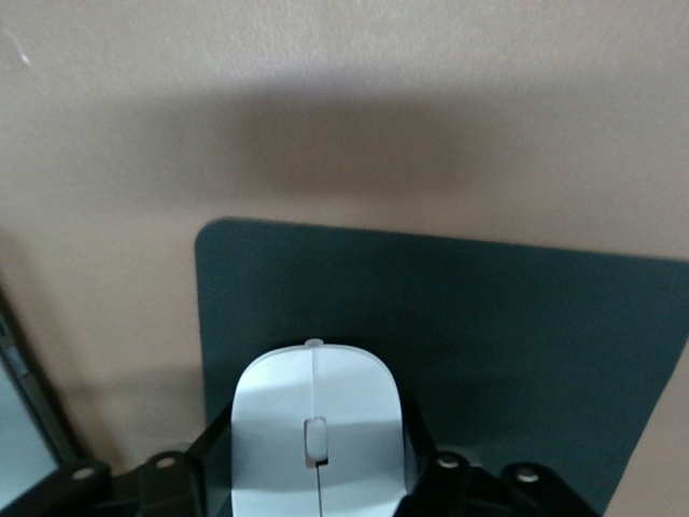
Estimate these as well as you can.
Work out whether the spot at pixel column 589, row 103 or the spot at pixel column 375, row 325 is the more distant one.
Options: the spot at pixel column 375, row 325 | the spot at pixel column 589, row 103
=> the spot at pixel column 375, row 325
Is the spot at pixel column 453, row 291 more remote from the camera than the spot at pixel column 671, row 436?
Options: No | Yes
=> No
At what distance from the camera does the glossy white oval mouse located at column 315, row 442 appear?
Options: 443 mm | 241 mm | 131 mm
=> 131 mm
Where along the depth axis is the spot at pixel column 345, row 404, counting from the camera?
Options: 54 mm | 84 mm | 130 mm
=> 130 mm
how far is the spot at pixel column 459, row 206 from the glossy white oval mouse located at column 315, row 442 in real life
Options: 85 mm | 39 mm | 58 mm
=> 85 mm
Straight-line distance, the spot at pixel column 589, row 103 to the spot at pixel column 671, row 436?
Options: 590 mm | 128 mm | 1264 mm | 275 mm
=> 128 mm
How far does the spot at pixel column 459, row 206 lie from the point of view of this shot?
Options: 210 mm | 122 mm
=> 122 mm
